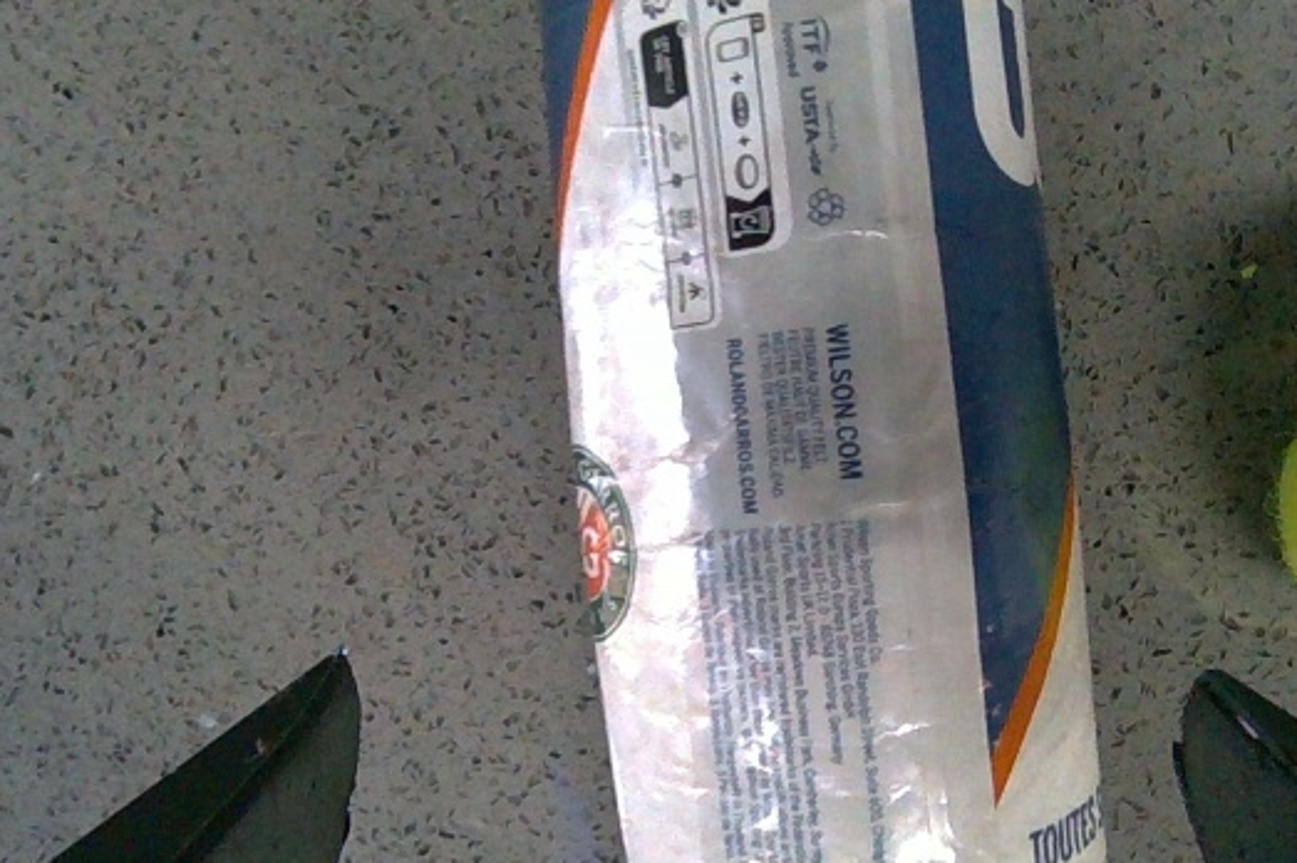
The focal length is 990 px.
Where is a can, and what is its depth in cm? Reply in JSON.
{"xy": [827, 502], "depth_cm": 12.8}
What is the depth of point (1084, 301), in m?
0.192
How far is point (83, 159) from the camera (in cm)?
21.1
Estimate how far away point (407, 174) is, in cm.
20.4
